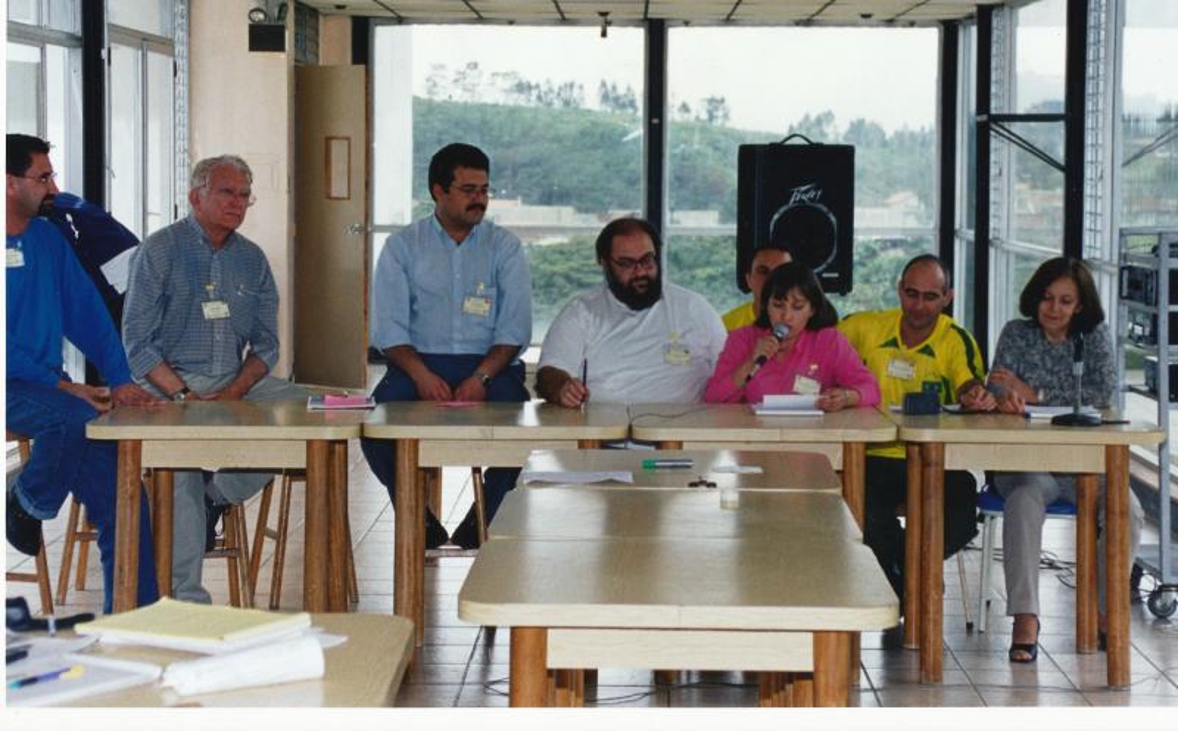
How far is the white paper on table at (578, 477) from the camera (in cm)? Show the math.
Opposite edges: (523, 477), (633, 477)
True size: about 26.1 cm
Size in pixels = 633 - 523 = 110 px
Focal length: about 1790 px
Depth = focal length * true size / size in pixels = 1790 * 26.1 / 110 = 424.7 cm
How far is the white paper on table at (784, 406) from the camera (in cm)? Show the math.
Opposite edges: (753, 406), (819, 405)
True size: about 20.4 cm
Size in pixels = sqrt((819 - 753)^2 + (406 - 405)^2) = 66 px
Depth = focal length * true size / size in pixels = 1790 * 20.4 / 66 = 553.3 cm
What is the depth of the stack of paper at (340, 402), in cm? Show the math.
Opposite edges: (307, 402), (375, 402)
True size: about 21.3 cm
Size in pixels = 375 - 307 = 68 px
Depth = focal length * true size / size in pixels = 1790 * 21.3 / 68 = 560.7 cm
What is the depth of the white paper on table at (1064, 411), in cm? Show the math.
Opposite edges: (1025, 411), (1101, 412)
True size: about 23.4 cm
Size in pixels = sqrt((1101 - 1025)^2 + (412 - 411)^2) = 76 px
Depth = focal length * true size / size in pixels = 1790 * 23.4 / 76 = 551.1 cm
